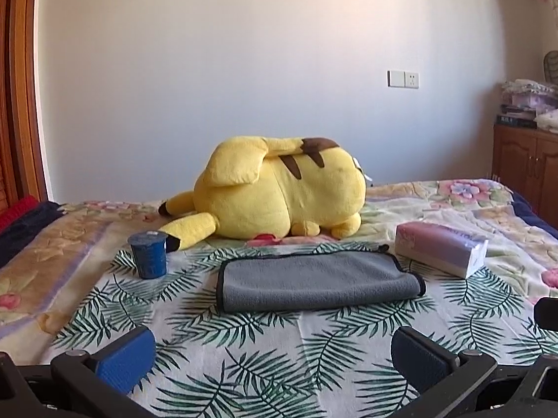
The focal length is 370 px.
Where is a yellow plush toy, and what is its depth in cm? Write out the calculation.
Location: (257, 185)
Edges: (258, 137), (265, 233)
Size in the image = √((265 - 258)² + (233 - 137)²) = 96 px
Physical size ≈ 20.8 cm
Depth = focal length × physical size / size in the image = 370 × 20.8 / 96 = 80.2 cm
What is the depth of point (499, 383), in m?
0.080
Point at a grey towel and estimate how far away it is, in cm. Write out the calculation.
Location: (345, 278)
Edges: (217, 287), (416, 274)
Size in the image = √((416 - 217)² + (287 - 274)²) = 199 px
Physical size ≈ 27.8 cm
Depth = focal length × physical size / size in the image = 370 × 27.8 / 199 = 51.7 cm
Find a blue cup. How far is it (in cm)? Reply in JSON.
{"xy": [147, 244], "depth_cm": 54.8}
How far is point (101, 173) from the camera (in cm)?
171.0
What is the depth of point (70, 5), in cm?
135.5
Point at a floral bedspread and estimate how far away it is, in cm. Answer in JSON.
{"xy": [322, 367], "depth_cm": 36.7}
